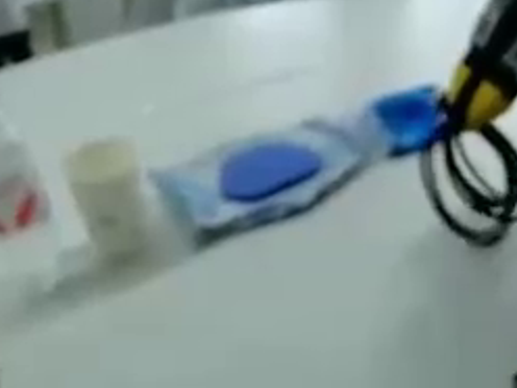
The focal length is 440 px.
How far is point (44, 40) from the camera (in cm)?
306.7
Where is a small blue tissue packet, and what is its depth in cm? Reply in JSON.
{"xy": [247, 184], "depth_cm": 41.7}
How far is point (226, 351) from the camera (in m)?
0.275
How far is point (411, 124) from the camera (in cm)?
49.7
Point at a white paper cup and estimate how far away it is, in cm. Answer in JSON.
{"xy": [103, 165], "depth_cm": 32.7}
